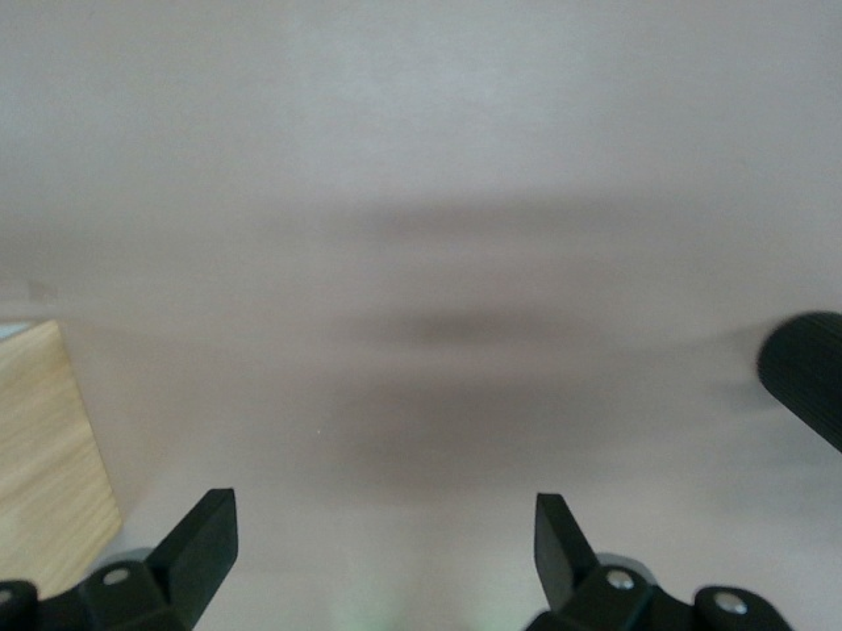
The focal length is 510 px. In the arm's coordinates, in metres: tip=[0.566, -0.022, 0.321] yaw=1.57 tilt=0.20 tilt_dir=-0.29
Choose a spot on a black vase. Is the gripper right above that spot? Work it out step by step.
Black vase: pixel (805, 373)
Going straight down, the gripper lands at: (428, 276)
Offset right in the picture ≈ 0.317 m
Offset up in the picture ≈ -0.070 m
Picture right, in the arm's axes = (cos(yaw), sin(yaw)) = (cos(1.57), sin(1.57)) = (0.001, 1.000)
Picture up, in the arm's axes = (-sin(yaw), cos(yaw)) = (-1.000, 0.001)
Move = offset right × picture right + offset up × picture up = 0.317 × (0.001, 1.000) + (-0.070) × (-1.000, 0.001) = (0.070, 0.317) m
New position = tip + move = (0.566, -0.022) + (0.070, 0.317) = (0.636, 0.295) m
Distance to move = √(0.070² + 0.317²) = 0.325 m
Lined up (within 0.02 m)? 0.325 ≥ 0.02, so no
